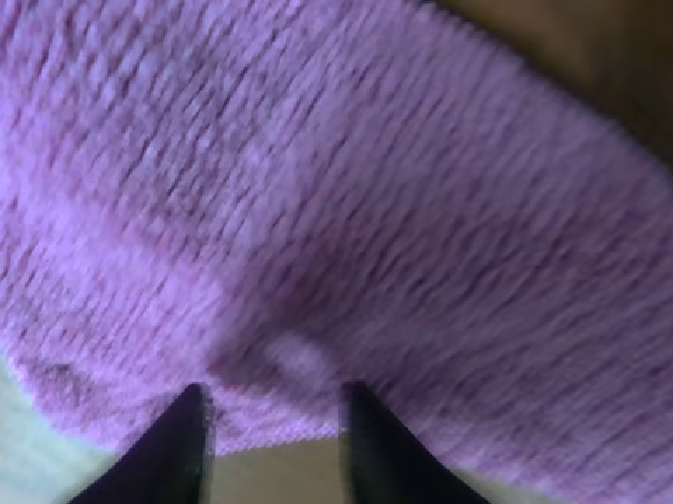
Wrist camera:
How far back from the lens is the cloth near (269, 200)?
[1] 5.2 cm
[2] 2.8 cm
[3] 9.5 cm
-> 3
